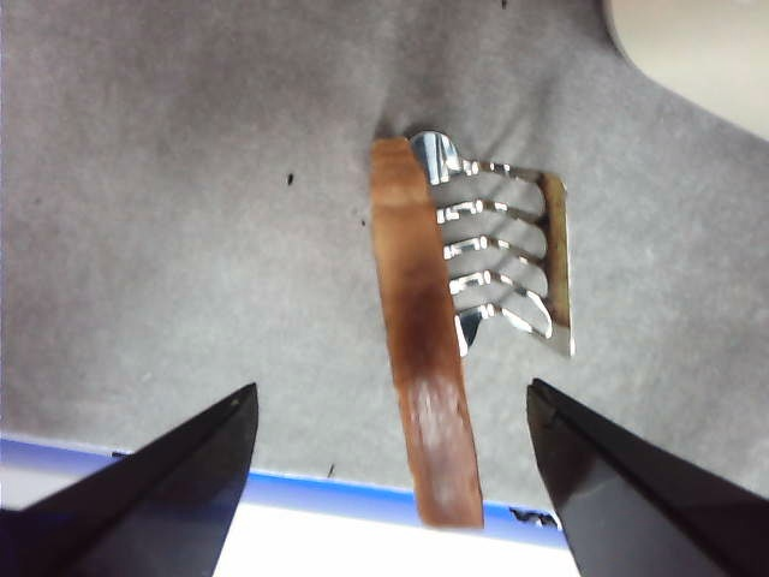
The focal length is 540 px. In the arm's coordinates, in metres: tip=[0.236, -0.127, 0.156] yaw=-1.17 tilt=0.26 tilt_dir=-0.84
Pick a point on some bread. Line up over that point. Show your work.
Bread: at (421, 323)
Where the gripper would land: (319, 270)
Offset right in the image ≈ 0.010 m
Offset up in the image ≈ 0.018 m (as if seen from straight overhead; perspective puts the point's pixel below the landing spot)
Image right, in the arm's axes = (cos(yaw), sin(yaw)) = (cos(-1.17), sin(-1.17)) = (0.390, -0.921)
Image up, in the arm's axes = (-sin(yaw), cos(yaw)) = (0.921, 0.390)
Move = offset right * image right + offset up * image up = 0.010 * (0.390, -0.921) + 0.018 * (0.921, 0.390) = (0.020, -0.002) m
New position = tip + move = (0.236, -0.127) + (0.020, -0.002) = (0.256, -0.129) m
Distance to move = sqrt(0.020^2 + (-0.002)^2) = 0.02010 m
Lined up before the move (within 0.02 m)? 0.02010 >= 0.02, so no
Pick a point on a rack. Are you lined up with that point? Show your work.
Rack: at (556, 255)
Where the gripper would land: (319, 270)
Offset right in the image ≈ 0.098 m
Offset up in the image ≈ 0.012 m
Image right, in the arm's axes = (cos(yaw), sin(yaw)) = (cos(-1.17), sin(-1.17)) = (0.390, -0.921)
Image up, in the arm's axes = (-sin(yaw), cos(yaw)) = (0.921, 0.390)
Move = offset right * image right + offset up * image up = 0.098 * (0.390, -0.921) + 0.012 * (0.921, 0.390) = (0.049, -0.086) m
New position = tip + move = (0.236, -0.127) + (0.049, -0.086) = (0.285, -0.213) m
Distance to move = sqrt(0.049^2 + (-0.086)^2) = 0.099 m
Lined up (within 0.02 m)? 0.099 >= 0.02, so no
